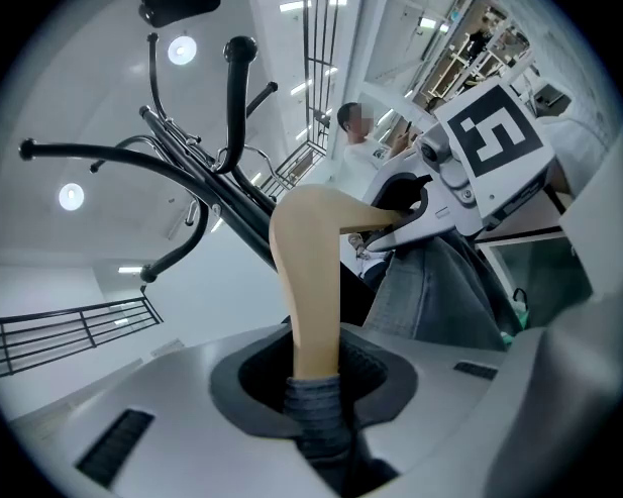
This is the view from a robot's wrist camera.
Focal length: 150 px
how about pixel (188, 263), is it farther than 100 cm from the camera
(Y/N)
Y
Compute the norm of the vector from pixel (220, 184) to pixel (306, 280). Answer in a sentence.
A straight line from pixel (220, 184) to pixel (306, 280) would be 12.8 cm long.
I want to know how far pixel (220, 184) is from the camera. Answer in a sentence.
The camera sees pixel (220, 184) at a depth of 13.2 cm.
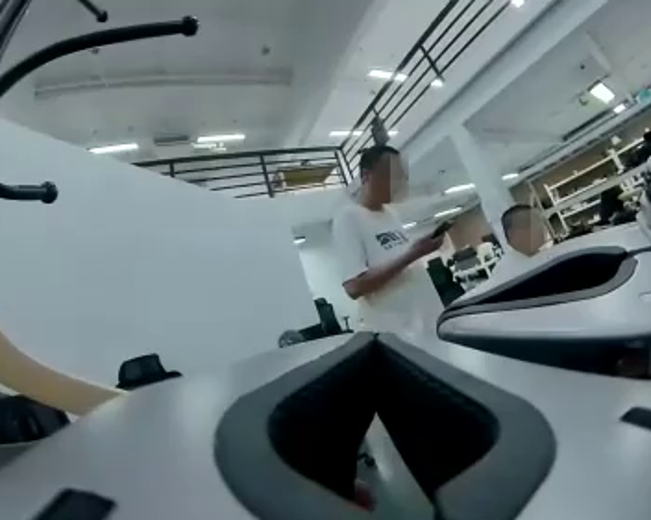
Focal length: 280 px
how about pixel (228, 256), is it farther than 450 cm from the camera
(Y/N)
N
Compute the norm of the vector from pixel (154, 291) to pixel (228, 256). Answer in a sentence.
A straight line from pixel (154, 291) to pixel (228, 256) would be 63.3 cm long.
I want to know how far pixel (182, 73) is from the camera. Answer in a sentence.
The camera sees pixel (182, 73) at a depth of 412.1 cm.
